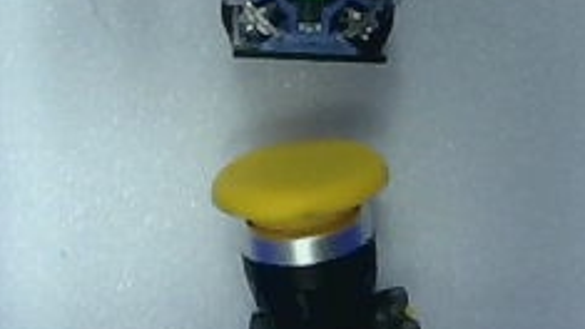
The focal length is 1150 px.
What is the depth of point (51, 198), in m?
0.271
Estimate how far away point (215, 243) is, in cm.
27.3
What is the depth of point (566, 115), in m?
0.266
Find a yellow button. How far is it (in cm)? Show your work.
Position in the image: (304, 188)
Opposite edges: (215, 198), (386, 179)
Span in pixels = √((386 − 215)² + (198 − 179)²) = 172 px
True span ≈ 3.7 cm
Distance from the camera = focal length × true span / span in pixels = 1150 × 3.7 / 172 = 24.7 cm
